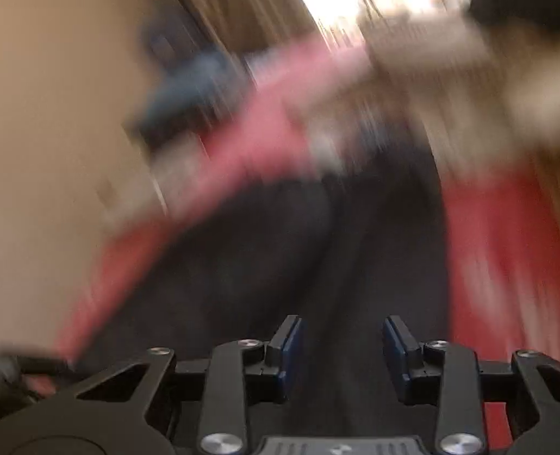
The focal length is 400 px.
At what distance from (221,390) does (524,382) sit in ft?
0.198

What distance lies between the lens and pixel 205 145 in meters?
0.810

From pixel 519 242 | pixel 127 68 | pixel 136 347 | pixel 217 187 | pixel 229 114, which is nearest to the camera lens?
pixel 519 242

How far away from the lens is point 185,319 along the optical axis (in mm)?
448

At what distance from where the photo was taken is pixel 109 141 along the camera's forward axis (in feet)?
5.384

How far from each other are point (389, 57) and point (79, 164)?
4.416 feet

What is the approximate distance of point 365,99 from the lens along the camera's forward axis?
23.79 inches

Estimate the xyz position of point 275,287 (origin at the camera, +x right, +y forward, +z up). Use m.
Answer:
(-0.005, 0.400, -0.059)

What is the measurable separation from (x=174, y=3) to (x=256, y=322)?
1.998 m

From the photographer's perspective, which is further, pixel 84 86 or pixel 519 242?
pixel 84 86

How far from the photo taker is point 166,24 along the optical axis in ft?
5.789

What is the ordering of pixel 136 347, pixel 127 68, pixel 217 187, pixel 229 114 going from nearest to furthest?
pixel 136 347
pixel 217 187
pixel 229 114
pixel 127 68

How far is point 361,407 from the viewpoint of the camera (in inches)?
10.90

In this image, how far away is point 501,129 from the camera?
0.385 metres

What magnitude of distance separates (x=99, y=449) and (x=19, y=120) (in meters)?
1.590

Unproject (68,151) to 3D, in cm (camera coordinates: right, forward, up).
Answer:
(-86.0, 145.1, 30.3)

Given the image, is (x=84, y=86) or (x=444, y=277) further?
(x=84, y=86)

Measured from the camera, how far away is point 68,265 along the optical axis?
138.0 cm

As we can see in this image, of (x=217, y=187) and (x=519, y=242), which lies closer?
(x=519, y=242)

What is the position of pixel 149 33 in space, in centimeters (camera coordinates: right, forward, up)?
(-68.0, 179.4, 96.0)

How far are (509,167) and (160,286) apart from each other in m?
0.442

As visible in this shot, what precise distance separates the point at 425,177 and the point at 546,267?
164 millimetres

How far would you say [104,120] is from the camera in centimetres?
162.7
